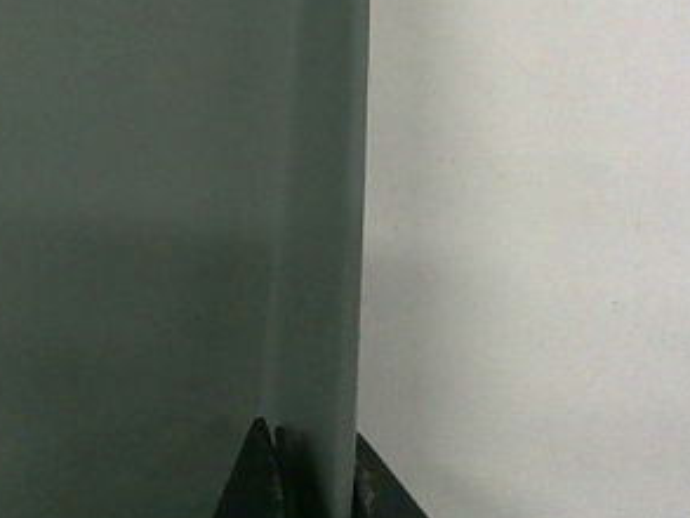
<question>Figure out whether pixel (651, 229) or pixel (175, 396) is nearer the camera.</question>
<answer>pixel (175, 396)</answer>
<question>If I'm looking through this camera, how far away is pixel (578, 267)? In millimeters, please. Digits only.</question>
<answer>127</answer>
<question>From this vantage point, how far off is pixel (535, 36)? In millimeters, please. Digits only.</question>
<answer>142</answer>
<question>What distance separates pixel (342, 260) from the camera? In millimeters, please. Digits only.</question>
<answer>102</answer>
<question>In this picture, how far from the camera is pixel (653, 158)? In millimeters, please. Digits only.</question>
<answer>135</answer>
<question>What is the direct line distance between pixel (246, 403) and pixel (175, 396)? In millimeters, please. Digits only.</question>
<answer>8</answer>
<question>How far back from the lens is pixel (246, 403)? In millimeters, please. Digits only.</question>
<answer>110</answer>
